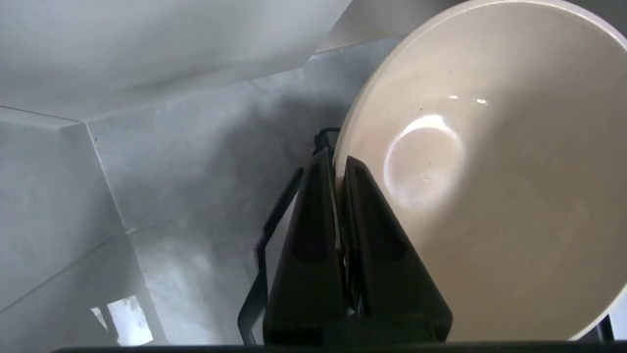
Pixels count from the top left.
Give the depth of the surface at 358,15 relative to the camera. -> approximately 23.2 inches
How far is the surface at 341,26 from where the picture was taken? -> approximately 23.2 inches
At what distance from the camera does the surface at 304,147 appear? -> approximately 28.2 inches
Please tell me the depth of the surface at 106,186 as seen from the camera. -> approximately 24.8 inches
